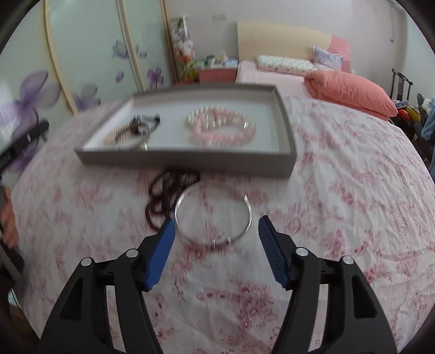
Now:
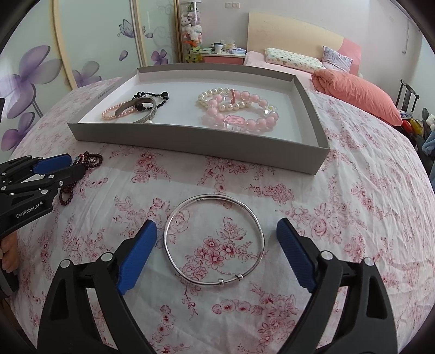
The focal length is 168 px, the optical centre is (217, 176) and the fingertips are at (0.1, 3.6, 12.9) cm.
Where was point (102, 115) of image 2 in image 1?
[103, 140]
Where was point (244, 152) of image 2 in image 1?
[223, 164]
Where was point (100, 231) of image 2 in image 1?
[108, 239]
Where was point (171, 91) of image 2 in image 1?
[163, 113]
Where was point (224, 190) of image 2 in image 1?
[206, 198]
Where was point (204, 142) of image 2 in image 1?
[187, 160]
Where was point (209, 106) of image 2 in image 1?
[195, 126]
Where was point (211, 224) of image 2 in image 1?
[196, 226]
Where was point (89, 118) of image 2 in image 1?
[92, 144]
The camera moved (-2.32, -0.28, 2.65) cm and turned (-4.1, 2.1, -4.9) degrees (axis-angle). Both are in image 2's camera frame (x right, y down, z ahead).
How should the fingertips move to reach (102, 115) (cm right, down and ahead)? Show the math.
Same point in image 1: (103, 140)
Lens distortion: too large to triangulate
Depth ~ 20.9 cm
Right of the camera ~ -18.4 cm
Down from the camera ~ -9.9 cm
Offset = (right, down, depth) - fingertips = (-18.4, -9.9, 20.9) - (0.1, 3.6, 12.9) = (-18.5, -13.5, 8.0) cm
Between the fingers? no
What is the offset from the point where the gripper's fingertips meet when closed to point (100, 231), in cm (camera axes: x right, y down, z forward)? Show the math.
Same point in image 1: (108, 239)
Lens distortion: noticeable, but triangulation still works here
Corrected for the turn = (108, 239) rotated by (4.1, -2.1, 4.9) degrees = (97, 217)
Disparity in y = 217 - 231 = -14 px
Pixels from centre = 217 - 176 = 41 px
Depth = (focal length * move down - pixels from centre * move ahead) / disparity = (168 * (-0.28) - 41 * 2.65) / (-14) = (-47.04 - 108.65) / (-14) = -155.69 / (-14) = 11.1 cm
Right of the camera ~ -9.8 cm
Down from the camera ~ 4.6 cm
Offset = (right, down, depth) - fingertips = (-9.8, 4.6, 11.1) - (0.1, 3.6, 12.9) = (-9.9, 1.0, -1.8) cm
Between the fingers? no
